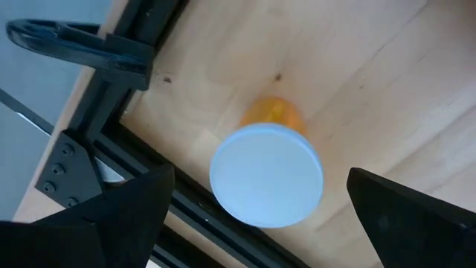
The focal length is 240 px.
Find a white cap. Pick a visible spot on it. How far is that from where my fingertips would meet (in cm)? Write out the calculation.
Where the fingertips would meet: pixel (262, 178), depth ≈ 11.0 cm
White cap: pixel (266, 179), depth ≈ 9.3 cm
Forward = object depth − fingertip depth = 9.3 − 11.0 = -1.7 cm
Right of the fingertips ≈ 0.0 cm
Down from the fingertips ≈ -0.2 cm
Distance = √(forward² + right² + down²) = √((-1.7)² + 0.0² + (-0.2)²) = 1.7 cm
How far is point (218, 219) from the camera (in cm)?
16.9
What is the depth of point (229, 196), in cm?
9.9
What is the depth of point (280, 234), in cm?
18.8
